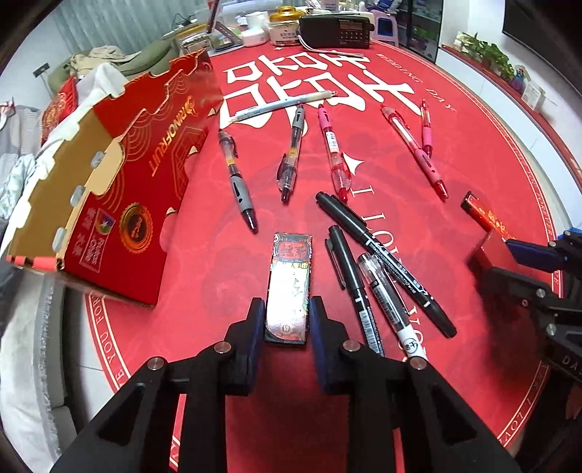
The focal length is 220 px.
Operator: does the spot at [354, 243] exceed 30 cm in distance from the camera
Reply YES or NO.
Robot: NO.
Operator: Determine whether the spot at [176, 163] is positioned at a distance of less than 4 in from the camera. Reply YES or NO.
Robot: NO.
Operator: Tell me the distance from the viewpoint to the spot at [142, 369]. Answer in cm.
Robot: 6.0 cm.
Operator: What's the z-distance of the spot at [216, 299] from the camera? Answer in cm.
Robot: 14.5 cm.
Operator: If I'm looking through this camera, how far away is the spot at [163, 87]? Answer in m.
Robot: 0.133 m.
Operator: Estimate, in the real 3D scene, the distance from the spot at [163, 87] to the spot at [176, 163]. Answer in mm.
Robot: 74 mm.
